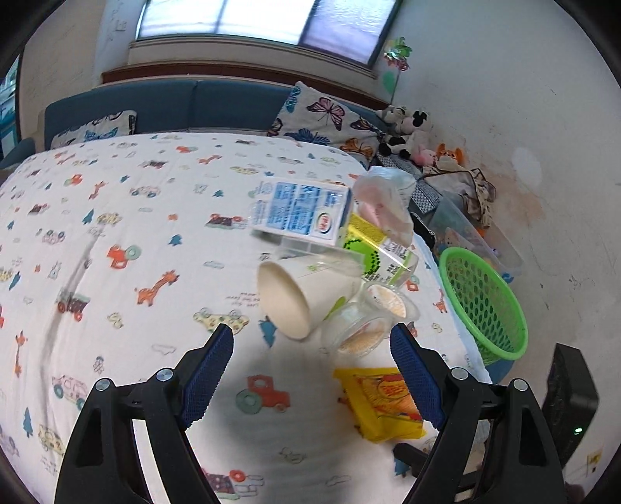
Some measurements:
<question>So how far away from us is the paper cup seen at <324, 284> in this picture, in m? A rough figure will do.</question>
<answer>0.20 m</answer>
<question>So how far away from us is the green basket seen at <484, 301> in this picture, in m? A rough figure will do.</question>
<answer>0.47 m</answer>
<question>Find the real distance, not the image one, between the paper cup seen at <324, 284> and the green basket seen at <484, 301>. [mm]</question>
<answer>501 mm</answer>
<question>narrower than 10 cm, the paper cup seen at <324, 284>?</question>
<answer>Yes</answer>
